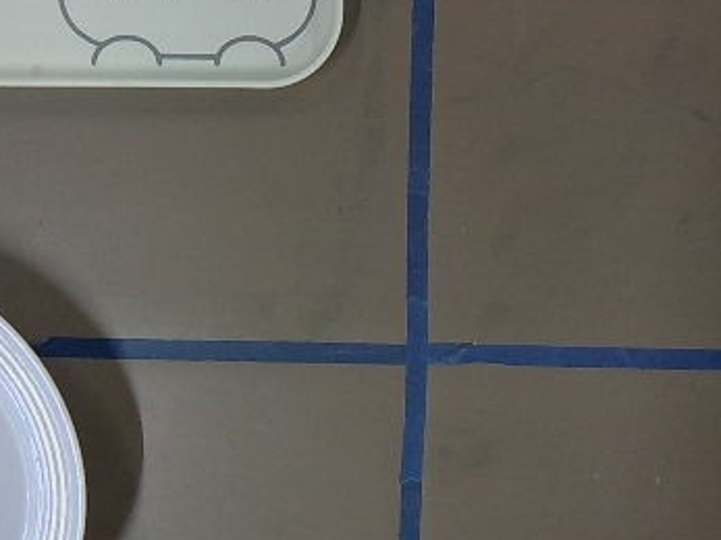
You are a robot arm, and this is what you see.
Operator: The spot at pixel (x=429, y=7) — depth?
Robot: 17.1 inches from the camera.
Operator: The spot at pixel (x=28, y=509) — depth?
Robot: 17.5 inches from the camera.
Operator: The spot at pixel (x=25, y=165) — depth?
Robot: 17.7 inches from the camera.
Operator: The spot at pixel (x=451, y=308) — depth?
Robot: 17.8 inches from the camera.
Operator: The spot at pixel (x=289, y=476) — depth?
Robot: 18.3 inches from the camera.
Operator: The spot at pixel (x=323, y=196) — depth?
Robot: 17.6 inches from the camera.
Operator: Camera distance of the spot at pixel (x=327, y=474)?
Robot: It's roughly 18.3 inches from the lens.
